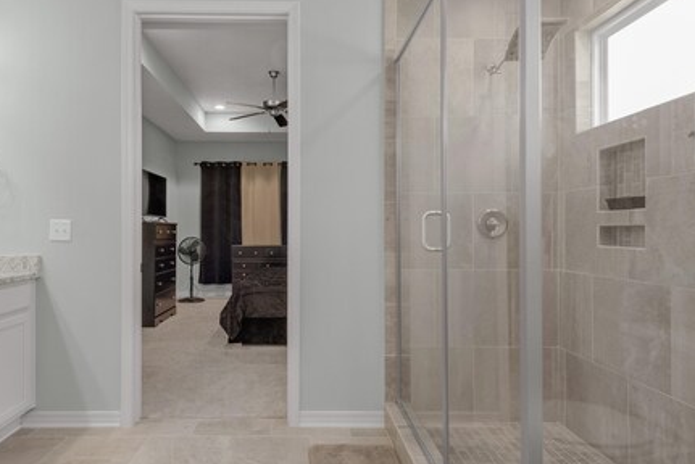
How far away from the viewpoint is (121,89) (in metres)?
2.50

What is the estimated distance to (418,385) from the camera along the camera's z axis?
227 cm

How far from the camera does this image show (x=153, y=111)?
223 inches

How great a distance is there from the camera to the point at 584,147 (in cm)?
120

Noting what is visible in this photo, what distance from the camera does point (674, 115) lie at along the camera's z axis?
3.66 ft

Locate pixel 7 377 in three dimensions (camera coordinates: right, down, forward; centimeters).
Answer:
(-170, 73, 220)

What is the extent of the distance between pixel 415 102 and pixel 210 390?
2.24 meters

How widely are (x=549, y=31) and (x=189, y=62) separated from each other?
4.40 metres

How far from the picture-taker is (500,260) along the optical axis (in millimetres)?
1381

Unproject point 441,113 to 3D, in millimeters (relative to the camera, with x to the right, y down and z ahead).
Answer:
(358, -468, 1909)

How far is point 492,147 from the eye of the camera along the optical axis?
4.82 ft

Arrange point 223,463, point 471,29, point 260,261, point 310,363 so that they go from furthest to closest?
point 260,261
point 310,363
point 223,463
point 471,29

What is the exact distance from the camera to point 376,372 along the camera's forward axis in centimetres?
266

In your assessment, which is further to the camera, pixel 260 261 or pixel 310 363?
pixel 260 261

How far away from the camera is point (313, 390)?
2632 millimetres

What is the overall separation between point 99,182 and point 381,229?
62.7 inches

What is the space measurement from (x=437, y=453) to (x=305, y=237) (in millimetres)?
1256

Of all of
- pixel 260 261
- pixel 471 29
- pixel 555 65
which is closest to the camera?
pixel 555 65

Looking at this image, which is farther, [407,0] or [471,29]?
[407,0]

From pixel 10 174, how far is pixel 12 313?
78 centimetres

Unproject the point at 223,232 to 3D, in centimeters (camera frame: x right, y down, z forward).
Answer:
(-206, 1, 758)

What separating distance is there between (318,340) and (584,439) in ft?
5.18
